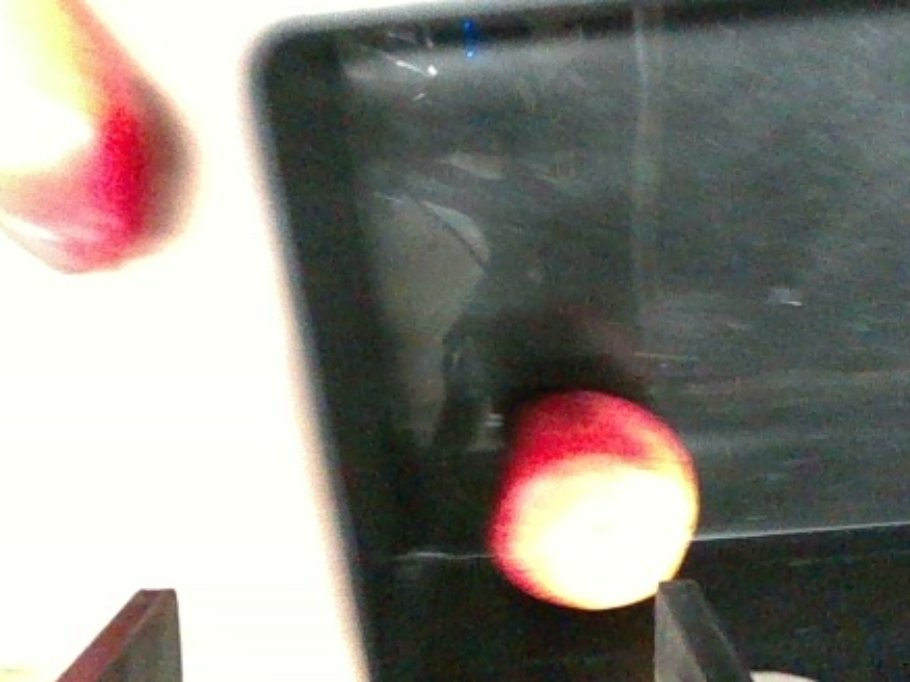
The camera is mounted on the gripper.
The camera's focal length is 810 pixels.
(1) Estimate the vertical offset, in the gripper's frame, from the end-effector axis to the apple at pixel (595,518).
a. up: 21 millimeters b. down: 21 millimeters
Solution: b
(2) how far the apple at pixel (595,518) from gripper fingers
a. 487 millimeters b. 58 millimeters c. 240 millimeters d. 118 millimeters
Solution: d
